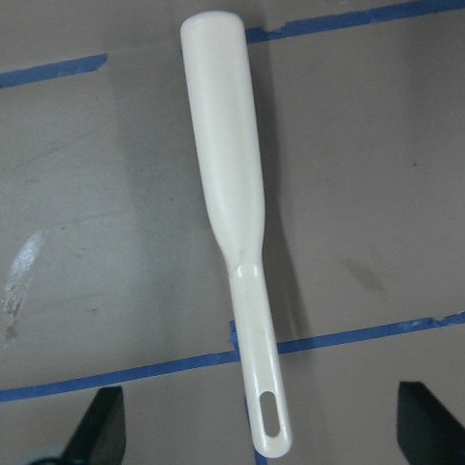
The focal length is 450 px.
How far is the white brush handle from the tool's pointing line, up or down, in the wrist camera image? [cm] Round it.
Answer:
16 cm up
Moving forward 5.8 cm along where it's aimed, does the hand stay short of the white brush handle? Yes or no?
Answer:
Yes
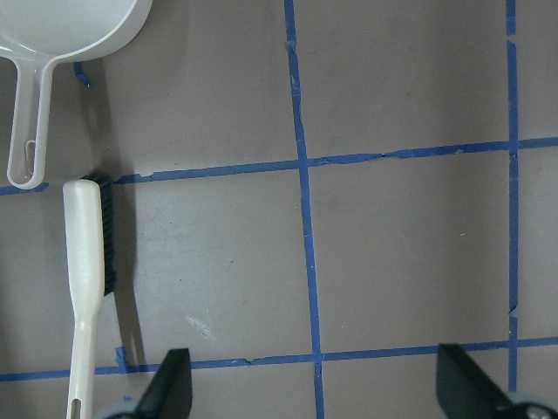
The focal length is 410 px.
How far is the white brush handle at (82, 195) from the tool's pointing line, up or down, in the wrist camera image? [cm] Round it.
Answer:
4 cm up
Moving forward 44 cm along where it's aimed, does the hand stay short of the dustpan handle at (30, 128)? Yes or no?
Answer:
No
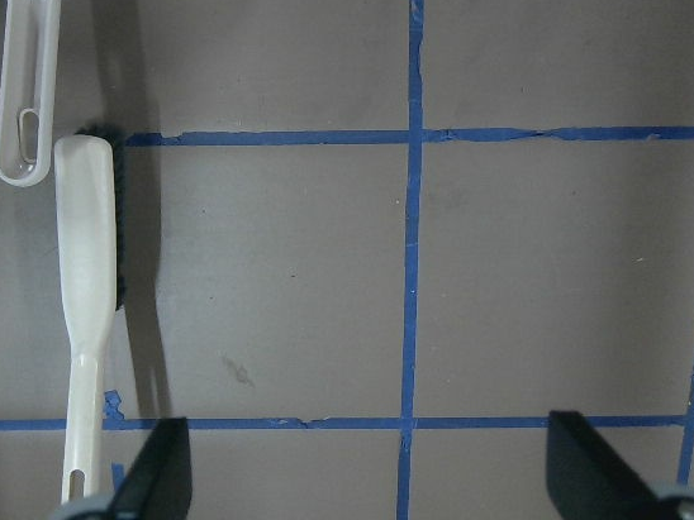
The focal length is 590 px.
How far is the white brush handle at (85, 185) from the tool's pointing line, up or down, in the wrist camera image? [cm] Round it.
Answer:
5 cm up
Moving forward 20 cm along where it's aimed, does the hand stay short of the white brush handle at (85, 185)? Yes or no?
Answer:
Yes
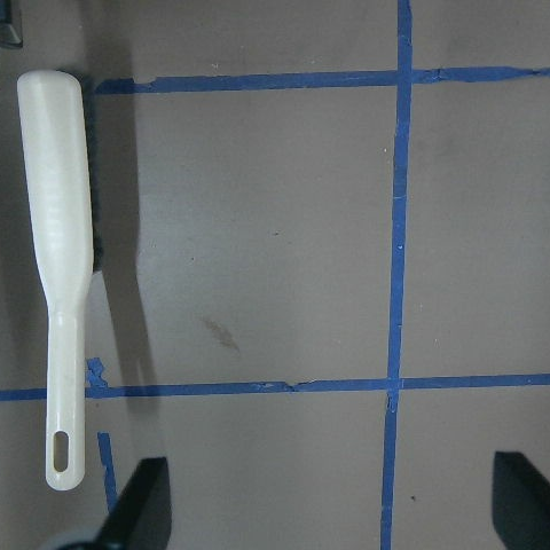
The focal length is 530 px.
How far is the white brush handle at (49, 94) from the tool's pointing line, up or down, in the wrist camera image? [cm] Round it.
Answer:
15 cm up
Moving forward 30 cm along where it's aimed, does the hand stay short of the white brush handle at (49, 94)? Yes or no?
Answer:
No
